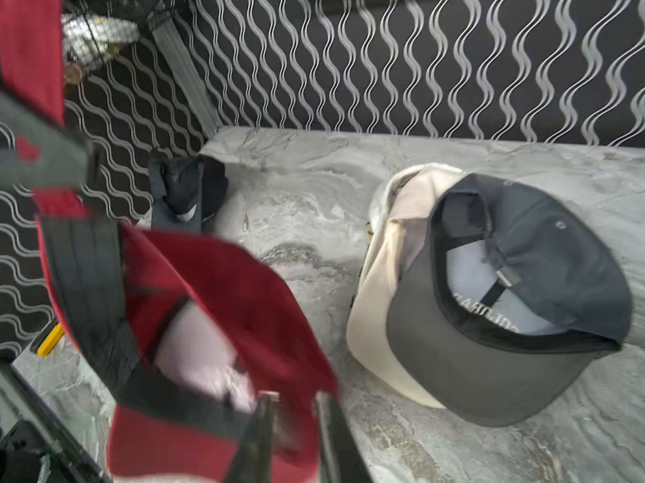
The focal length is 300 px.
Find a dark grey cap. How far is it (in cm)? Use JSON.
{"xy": [512, 302], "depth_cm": 33.1}
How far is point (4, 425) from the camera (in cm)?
46.8
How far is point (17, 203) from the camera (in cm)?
56.4
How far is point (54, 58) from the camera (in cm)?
10.6
